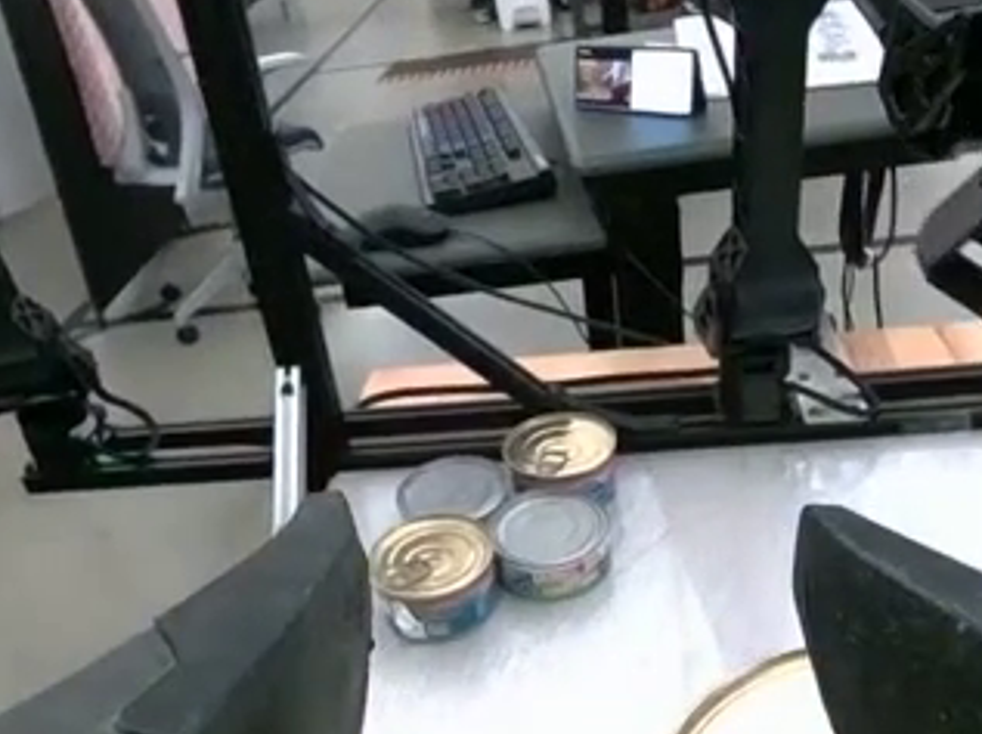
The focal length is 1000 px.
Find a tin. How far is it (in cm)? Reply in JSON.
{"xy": [556, 531], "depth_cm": 71.0}
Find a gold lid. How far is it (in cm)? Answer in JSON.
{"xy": [432, 552], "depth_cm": 69.0}
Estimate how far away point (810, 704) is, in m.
0.198
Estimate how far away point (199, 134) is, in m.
2.898
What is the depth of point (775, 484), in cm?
77.4
